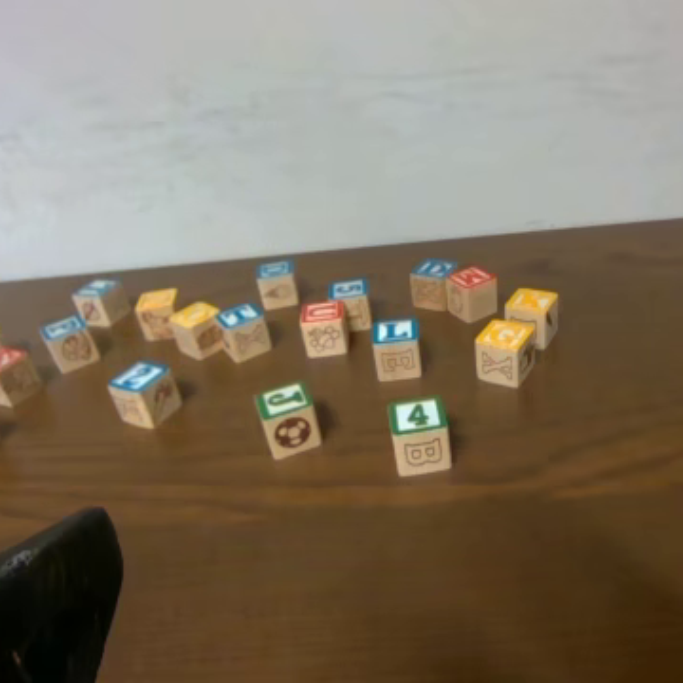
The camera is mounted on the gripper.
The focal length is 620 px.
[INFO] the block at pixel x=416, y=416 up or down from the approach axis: Down.
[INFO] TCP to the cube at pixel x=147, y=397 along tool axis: 26.7 cm.
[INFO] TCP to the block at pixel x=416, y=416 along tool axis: 21.4 cm.
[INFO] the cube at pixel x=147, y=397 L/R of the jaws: Left.
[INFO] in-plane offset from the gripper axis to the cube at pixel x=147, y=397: 17.6 cm to the left and 12.5 cm down.
